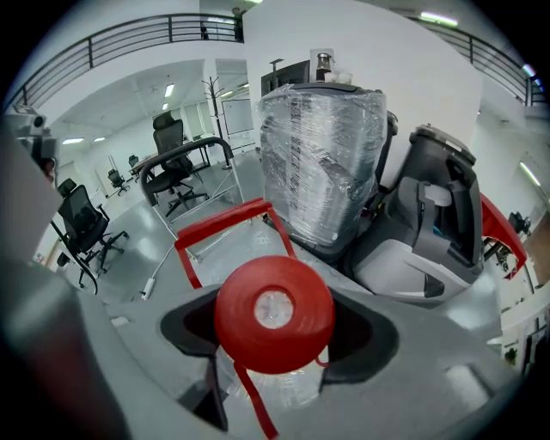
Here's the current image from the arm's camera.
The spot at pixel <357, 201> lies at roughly 0.606m from the camera.
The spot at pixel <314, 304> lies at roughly 0.075m from the camera.
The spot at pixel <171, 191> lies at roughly 1.330m from the camera.
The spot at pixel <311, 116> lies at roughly 0.436m from the camera.
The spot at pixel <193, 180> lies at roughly 2.287m from the camera.
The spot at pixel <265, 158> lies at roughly 0.771m from the camera.
